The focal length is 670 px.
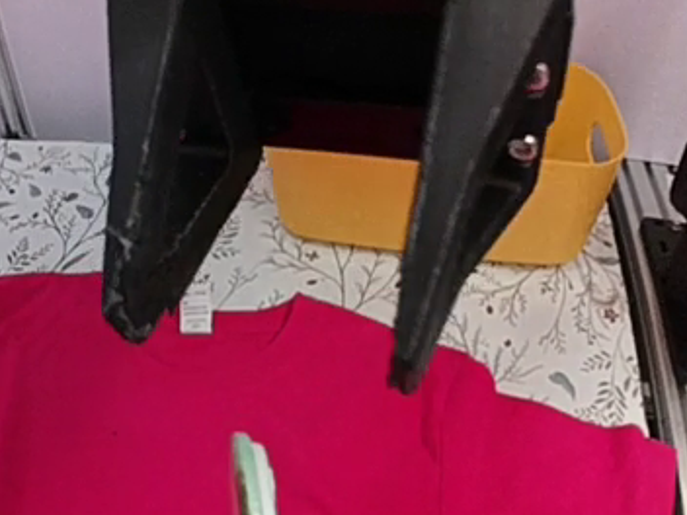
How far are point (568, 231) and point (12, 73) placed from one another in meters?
0.670

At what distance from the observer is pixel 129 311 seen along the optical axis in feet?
0.355

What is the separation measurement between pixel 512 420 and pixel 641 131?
0.417 metres

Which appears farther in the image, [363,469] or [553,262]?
[553,262]

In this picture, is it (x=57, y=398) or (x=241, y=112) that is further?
(x=57, y=398)

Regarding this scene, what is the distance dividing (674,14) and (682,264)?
0.273m

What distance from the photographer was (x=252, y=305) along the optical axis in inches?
20.71

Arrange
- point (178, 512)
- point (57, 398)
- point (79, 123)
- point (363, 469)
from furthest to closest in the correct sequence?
point (79, 123) → point (57, 398) → point (363, 469) → point (178, 512)

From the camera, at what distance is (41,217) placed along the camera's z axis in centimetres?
61.6

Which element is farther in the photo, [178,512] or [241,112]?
[178,512]

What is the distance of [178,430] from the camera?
0.430 m

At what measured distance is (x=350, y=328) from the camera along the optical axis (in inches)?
19.66

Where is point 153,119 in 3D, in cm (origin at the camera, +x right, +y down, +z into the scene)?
(-3.4, -2.5, 11.4)

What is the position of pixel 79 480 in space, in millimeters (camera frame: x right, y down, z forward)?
(-172, 147, 395)

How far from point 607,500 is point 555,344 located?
140mm

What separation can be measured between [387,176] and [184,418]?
0.771ft

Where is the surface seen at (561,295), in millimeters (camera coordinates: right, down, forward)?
(183, 31, 539)

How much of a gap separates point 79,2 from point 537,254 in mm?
558

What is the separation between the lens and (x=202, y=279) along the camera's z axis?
1.797 feet

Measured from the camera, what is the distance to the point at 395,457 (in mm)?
417

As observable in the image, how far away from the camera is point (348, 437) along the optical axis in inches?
16.82

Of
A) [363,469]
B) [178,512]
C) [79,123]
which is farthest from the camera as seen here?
[79,123]

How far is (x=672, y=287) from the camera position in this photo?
1.715 ft
